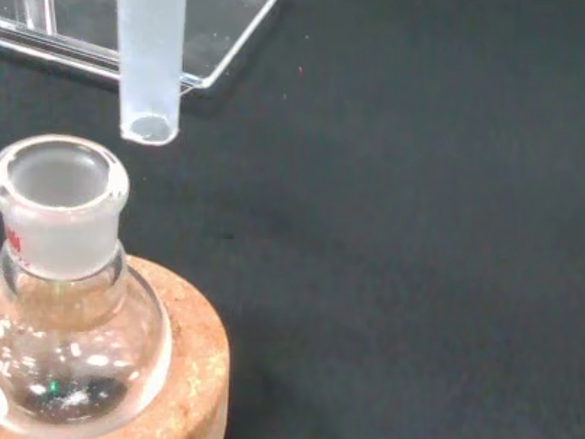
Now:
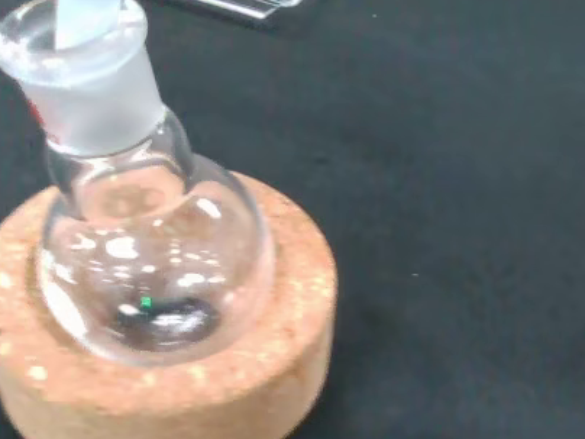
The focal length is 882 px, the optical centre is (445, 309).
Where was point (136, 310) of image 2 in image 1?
[45, 390]
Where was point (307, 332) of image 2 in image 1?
[200, 409]
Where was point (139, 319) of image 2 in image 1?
[48, 398]
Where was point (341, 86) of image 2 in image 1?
[250, 163]
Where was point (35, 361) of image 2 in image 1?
out of view
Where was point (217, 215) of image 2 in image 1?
[121, 308]
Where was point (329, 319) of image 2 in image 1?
[222, 395]
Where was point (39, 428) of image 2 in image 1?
out of view
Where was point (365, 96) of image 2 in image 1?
[272, 173]
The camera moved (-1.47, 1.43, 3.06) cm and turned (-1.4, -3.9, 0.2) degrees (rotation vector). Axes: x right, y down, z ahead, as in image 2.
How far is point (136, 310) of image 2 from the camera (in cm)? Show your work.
Same point in image 1: (45, 390)
Lens distortion: small
Without the rotation = (45, 390) rotated by (1.4, 3.9, -0.2) degrees = (116, 368)
Shift in y = 368 - 310 = 58 px
Pixels from centre = 368 - 309 = 59 px
Depth = (focal length * move down - pixels from centre * move ahead) / shift = (882 * 1.43 - 59 * 3.06) / 58 = (1261.26 - 180.54) / 58 = 1080.72 / 58 = 18.6 cm
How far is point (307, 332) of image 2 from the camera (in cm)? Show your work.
Same point in image 1: (200, 409)
Lens distortion: small
Without the rotation = (200, 409) rotated by (1.4, 3.9, -0.2) degrees = (264, 387)
Shift in y = 387 - 332 = 55 px
Pixels from centre = 387 - 309 = 78 px
Depth = (focal length * move down - pixels from centre * move ahead) / shift = (882 * 1.43 - 78 * 3.06) / 55 = (1261.26 - 238.68) / 55 = 1022.58 / 55 = 18.6 cm
